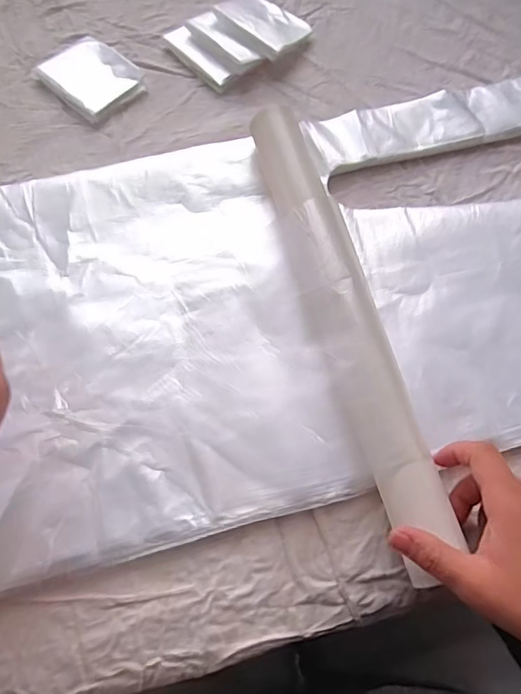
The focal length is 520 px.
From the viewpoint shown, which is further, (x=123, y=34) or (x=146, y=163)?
(x=123, y=34)

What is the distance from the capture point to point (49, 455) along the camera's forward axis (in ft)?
1.16

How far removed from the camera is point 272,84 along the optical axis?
0.48 metres

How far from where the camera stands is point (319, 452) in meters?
0.35

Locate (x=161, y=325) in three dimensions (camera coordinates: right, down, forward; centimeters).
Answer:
(-7.3, -1.6, 38.4)

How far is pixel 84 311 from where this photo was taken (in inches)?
15.11

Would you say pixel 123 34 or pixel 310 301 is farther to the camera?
pixel 123 34

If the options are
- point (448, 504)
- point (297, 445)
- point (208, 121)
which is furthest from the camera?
point (208, 121)

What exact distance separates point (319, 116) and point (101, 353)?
28.9 cm

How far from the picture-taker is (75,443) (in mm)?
356

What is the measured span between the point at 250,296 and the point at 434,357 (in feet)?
0.47

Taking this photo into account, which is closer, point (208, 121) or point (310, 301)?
point (310, 301)

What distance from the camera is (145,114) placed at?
47.1 centimetres

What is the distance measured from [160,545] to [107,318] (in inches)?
6.35

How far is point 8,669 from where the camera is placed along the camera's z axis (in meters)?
0.33

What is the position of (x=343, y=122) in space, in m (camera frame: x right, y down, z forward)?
(0.072, -0.195, 0.450)

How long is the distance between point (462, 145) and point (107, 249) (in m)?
0.32

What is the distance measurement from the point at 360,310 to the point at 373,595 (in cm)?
18.8

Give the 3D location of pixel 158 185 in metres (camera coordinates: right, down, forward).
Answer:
(-0.084, -0.134, 0.431)

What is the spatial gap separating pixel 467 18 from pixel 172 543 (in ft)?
1.83

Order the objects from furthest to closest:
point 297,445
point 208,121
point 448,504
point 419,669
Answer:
point 208,121 > point 419,669 > point 297,445 > point 448,504

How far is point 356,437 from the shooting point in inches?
13.88

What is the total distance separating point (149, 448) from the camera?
0.36 metres
